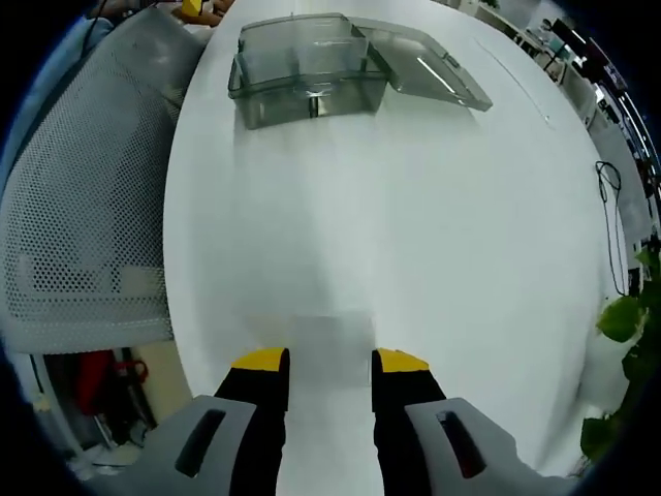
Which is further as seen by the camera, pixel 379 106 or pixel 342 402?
pixel 379 106

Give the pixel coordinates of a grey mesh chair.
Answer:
[93, 207]

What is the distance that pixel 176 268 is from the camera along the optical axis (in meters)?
0.132

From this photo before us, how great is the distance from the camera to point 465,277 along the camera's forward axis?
137mm

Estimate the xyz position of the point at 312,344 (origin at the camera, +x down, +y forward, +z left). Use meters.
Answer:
(0.057, 0.127, 0.012)

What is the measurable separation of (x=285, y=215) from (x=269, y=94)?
0.086 meters

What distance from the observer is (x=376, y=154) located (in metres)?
0.151

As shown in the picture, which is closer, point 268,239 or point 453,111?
point 268,239

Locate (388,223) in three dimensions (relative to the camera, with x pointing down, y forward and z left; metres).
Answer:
(-0.020, 0.141, -0.038)

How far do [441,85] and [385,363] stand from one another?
22.8cm

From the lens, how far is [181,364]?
0.413ft

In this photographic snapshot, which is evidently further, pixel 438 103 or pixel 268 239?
pixel 438 103

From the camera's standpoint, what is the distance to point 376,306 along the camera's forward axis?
0.132 m

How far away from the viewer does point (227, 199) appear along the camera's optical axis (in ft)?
0.463

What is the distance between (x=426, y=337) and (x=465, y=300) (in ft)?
0.132

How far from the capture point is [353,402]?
120 millimetres

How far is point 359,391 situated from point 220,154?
20.3cm

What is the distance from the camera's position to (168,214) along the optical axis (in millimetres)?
138
